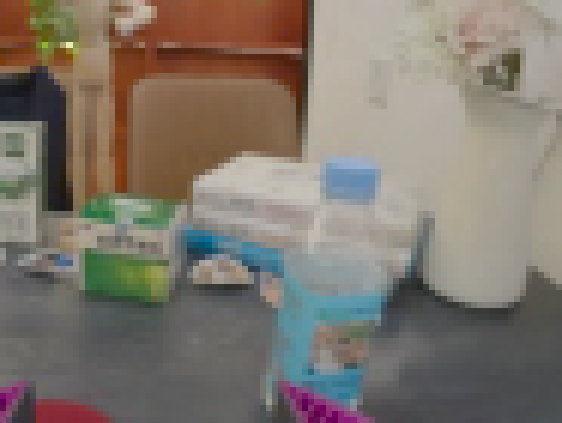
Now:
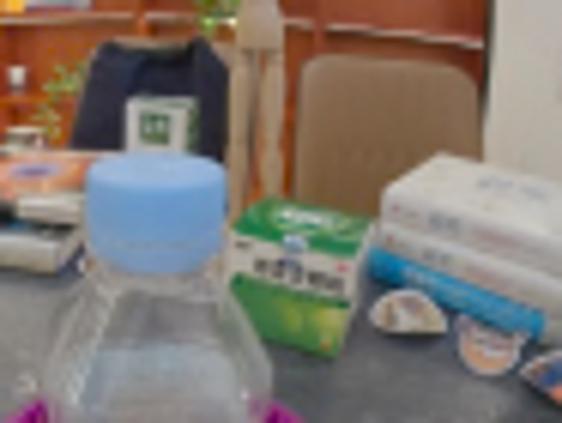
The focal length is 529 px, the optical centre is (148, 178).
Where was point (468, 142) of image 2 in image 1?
[283, 140]
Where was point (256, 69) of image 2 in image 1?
[90, 97]
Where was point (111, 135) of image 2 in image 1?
out of view
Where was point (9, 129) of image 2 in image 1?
out of view
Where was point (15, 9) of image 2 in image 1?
out of view
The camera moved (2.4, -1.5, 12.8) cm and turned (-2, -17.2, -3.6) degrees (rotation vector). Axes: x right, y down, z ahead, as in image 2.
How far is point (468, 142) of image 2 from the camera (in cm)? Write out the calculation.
In image 1: (283, 140)
Lens distortion: too large to triangulate
Estimated depth ≈ 94.4 cm
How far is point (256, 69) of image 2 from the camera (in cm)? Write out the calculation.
In image 1: (90, 97)
Lens distortion: small
With the camera's turn undone = (90, 97) rotated by (2, 17.2, 3.6) degrees = (256, 78)
Parallax in y = 78 − 69 = 9 px, too small to triangulate
Estimated depth ≈ 40.4 cm
